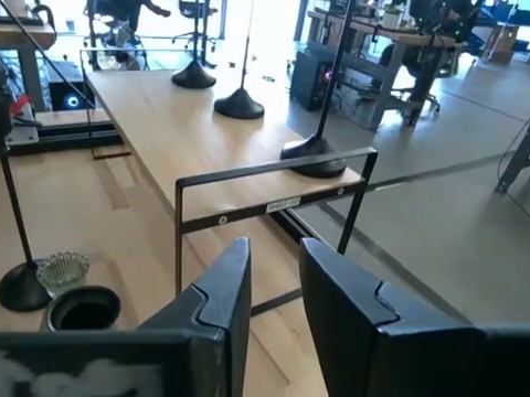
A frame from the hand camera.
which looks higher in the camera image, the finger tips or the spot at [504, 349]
the finger tips
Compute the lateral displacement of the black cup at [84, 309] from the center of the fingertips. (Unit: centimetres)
left: 9.2 centimeters
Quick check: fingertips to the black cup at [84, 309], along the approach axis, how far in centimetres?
around 5.0 centimeters
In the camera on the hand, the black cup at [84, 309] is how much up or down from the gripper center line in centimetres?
down: 5.9 centimeters
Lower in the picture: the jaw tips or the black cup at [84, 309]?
the black cup at [84, 309]
